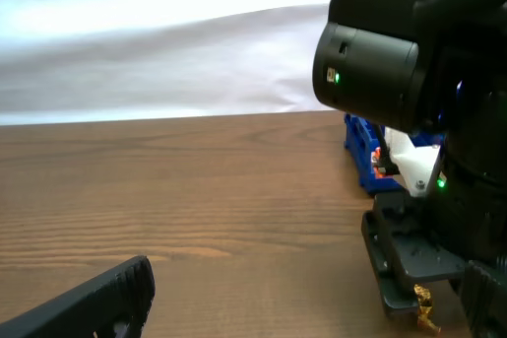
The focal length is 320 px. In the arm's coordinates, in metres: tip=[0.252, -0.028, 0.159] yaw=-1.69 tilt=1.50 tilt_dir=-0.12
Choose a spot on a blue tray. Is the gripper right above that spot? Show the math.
Blue tray: pixel (360, 142)
Going straight down, the gripper lands: below the picture
Offset right in the picture ≈ 0.057 m
Offset up in the picture ≈ 0.291 m
Picture right, in the arm's axes = (cos(yaw), sin(yaw)) = (cos(-1.69), sin(-1.69)) = (-0.119, -0.993)
Picture up, in the arm's axes = (-sin(yaw), cos(yaw)) = (0.993, -0.119)
Move = offset right × picture right + offset up × picture up = 0.057 × (-0.119, -0.993) + 0.291 × (0.993, -0.119) = (0.282, -0.091) m
New position = tip + move = (0.252, -0.028) + (0.282, -0.091) = (0.534, -0.119) m
Distance to move = √(0.282² + (-0.091)²) = 0.296 m
Lined up (within 0.02 m)? 0.296 ≥ 0.02, so no
